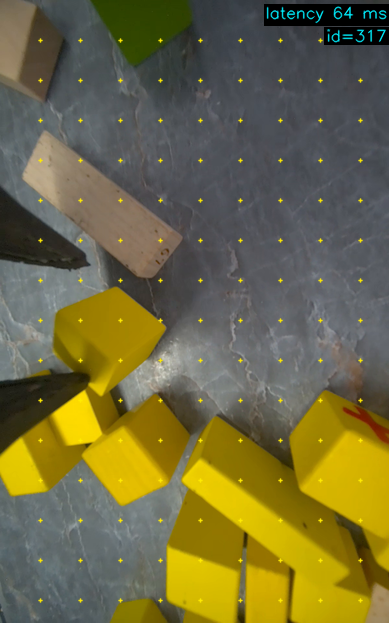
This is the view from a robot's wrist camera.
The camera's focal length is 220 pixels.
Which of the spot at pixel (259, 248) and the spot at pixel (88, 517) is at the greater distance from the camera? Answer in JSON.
{"result": "spot at pixel (88, 517)"}
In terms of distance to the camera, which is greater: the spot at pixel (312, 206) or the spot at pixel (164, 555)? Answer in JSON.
{"result": "spot at pixel (164, 555)"}
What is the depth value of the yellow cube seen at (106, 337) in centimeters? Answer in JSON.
{"result_cm": 8.4}
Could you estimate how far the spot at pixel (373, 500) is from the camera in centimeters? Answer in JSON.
{"result_cm": 7.1}
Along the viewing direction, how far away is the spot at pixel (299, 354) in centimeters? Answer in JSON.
{"result_cm": 9.8}
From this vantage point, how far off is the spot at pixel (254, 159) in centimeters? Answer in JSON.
{"result_cm": 9.2}
